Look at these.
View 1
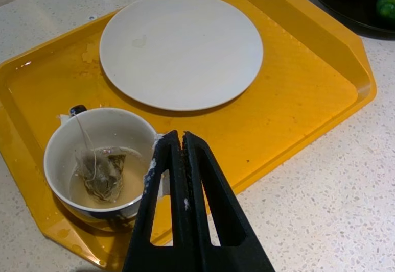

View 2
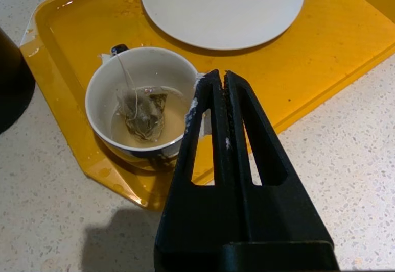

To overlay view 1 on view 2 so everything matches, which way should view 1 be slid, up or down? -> up
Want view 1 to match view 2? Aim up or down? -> down
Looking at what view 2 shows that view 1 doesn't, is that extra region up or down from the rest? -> down
